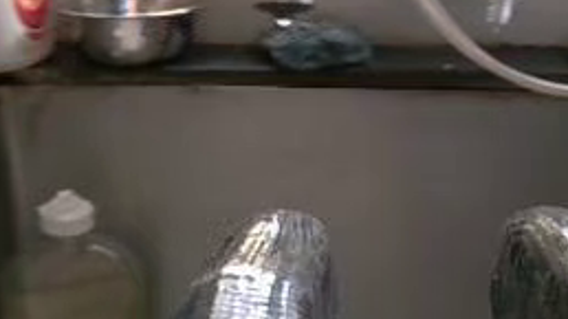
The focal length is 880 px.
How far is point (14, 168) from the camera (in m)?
0.523
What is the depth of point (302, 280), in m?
0.078
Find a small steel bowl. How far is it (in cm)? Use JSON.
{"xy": [124, 27], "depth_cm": 51.2}
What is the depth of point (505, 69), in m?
0.502
